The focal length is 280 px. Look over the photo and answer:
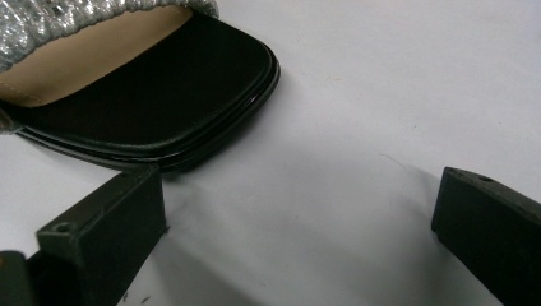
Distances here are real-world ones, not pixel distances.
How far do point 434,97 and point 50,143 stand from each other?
21.5 centimetres

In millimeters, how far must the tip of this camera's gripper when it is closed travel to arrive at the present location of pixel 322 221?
34

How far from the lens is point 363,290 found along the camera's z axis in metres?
0.11

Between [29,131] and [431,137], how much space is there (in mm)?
213

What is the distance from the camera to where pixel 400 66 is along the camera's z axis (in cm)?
17.9

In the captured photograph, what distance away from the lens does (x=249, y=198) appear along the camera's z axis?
5.28 inches

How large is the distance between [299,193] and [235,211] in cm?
3.2

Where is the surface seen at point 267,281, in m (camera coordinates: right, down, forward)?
(-0.001, 0.054, 0.116)

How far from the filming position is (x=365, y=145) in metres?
0.15

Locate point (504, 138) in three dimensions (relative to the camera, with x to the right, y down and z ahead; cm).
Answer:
(12.9, -0.8, 15.2)

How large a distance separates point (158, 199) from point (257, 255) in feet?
0.17

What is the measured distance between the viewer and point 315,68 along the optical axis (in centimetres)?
17.8

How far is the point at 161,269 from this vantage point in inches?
4.67

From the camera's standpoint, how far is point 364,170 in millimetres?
142

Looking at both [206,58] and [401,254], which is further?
[206,58]

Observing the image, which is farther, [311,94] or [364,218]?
[311,94]

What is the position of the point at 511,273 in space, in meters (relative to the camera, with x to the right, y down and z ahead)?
(0.059, 0.030, 0.068)

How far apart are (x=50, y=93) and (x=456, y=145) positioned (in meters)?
0.22

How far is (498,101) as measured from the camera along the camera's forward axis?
0.541ft

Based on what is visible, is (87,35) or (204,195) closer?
(204,195)

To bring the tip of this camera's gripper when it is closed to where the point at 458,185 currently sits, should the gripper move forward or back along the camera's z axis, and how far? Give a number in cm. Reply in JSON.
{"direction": "back", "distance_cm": 3.0}

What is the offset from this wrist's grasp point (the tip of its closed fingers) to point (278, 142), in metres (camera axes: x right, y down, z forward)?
(-0.004, -0.012, 0.038)

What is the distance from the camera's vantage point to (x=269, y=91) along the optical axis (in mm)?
156

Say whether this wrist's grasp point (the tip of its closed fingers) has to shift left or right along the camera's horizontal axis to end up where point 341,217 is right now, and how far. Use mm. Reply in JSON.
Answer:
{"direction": "right", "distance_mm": 24}

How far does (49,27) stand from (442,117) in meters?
0.21
